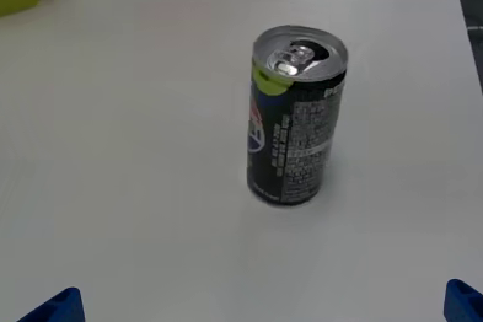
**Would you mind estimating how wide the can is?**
5.1 cm

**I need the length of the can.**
11.0 cm

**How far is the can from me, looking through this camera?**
25.1 cm

